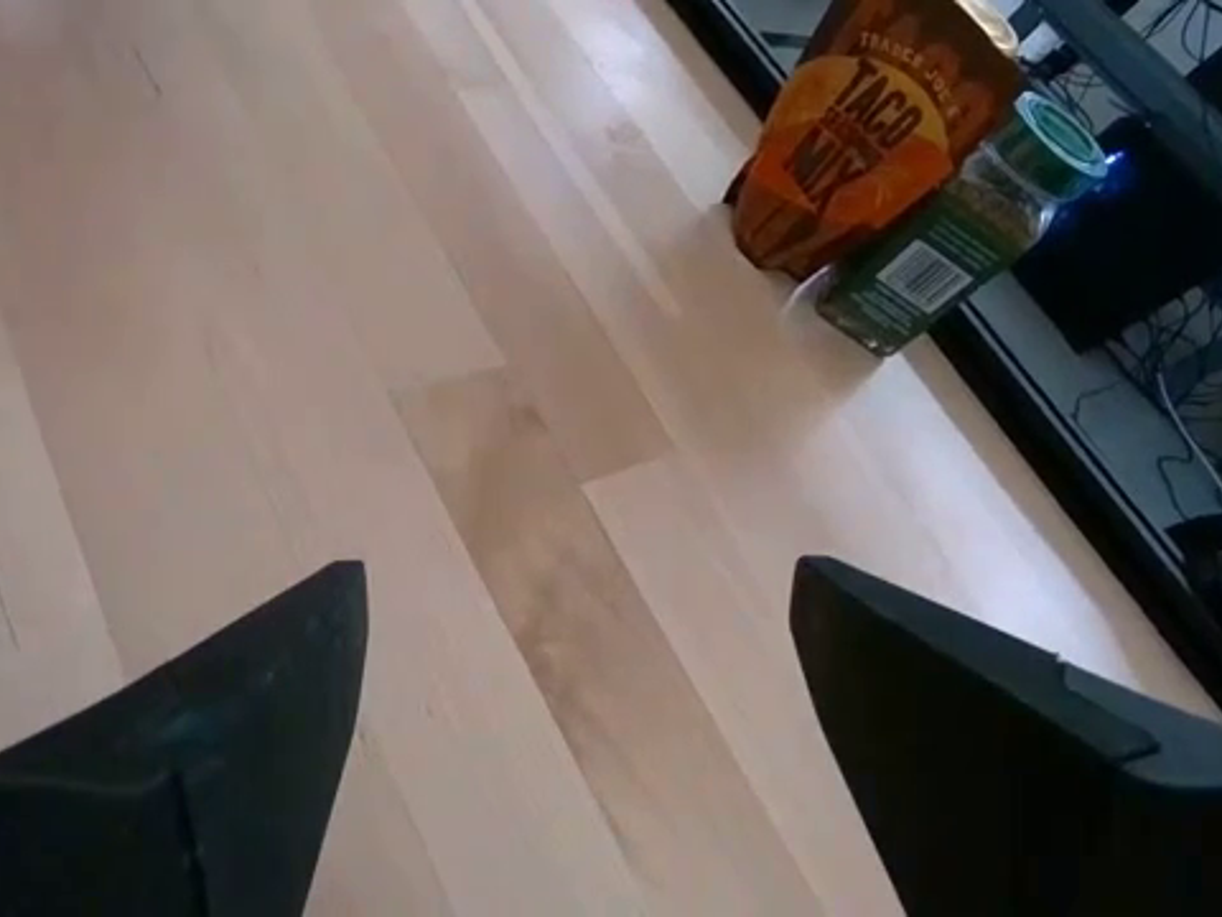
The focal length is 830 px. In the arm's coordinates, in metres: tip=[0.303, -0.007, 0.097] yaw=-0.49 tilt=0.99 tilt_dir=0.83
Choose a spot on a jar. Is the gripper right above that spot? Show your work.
Jar: pixel (963, 233)
Spot straight below the gripper: (381, 777)
Error right in the image: about 0.199 m
Error up in the image: about 0.206 m
Image right, in the arm's axes = (cos(yaw), sin(yaw)) = (cos(-0.49), sin(-0.49)) = (0.882, -0.471)
Image up, in the arm's axes = (-sin(yaw), cos(yaw)) = (0.471, 0.882)
Move = error right * image right + error up * image up = 0.199 * (0.882, -0.471) + 0.206 * (0.471, 0.882) = (0.273, 0.088) m
Goal = tip + move = (0.303, -0.007) + (0.273, 0.088) = (0.576, 0.081) m
Length of the move = sqrt(0.273^2 + 0.088^2) = 0.287 m
Lined up (within 0.02 m)? 0.287 >= 0.02, so no
